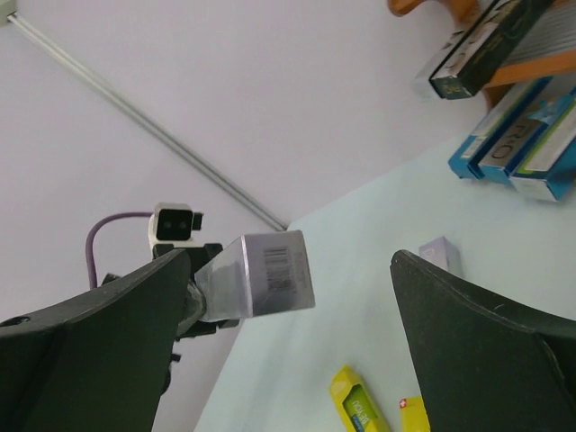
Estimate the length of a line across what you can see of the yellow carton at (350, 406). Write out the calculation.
Physical size ≈ 4.5 cm
Endpoints: (339, 413), (369, 397)
Apparent size = √((369 − 339)² + (413 − 397)²) = 34 px
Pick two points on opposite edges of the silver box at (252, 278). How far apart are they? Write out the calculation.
Physical size ≈ 4.0 cm
Endpoints: (246, 235), (258, 315)
Apparent size = √((258 − 246)² + (315 − 235)²) = 81 px
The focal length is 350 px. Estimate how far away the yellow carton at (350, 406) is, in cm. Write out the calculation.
Distance = focal length × physical size ÷ apparent size = 350 × 4.5 ÷ 34 = 46.3 cm
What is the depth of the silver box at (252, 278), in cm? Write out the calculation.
Distance = focal length × physical size ÷ apparent size = 350 × 4.0 ÷ 81 = 17.3 cm
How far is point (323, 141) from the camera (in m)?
0.846
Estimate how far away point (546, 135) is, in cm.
43.1
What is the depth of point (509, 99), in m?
0.534
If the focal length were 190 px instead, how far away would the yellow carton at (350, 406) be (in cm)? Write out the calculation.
Distance = focal length × physical size ÷ apparent size = 190 × 4.5 ÷ 34 = 25.1 cm
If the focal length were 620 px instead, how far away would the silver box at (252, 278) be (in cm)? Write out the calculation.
Distance = focal length × physical size ÷ apparent size = 620 × 4.0 ÷ 81 = 30.6 cm
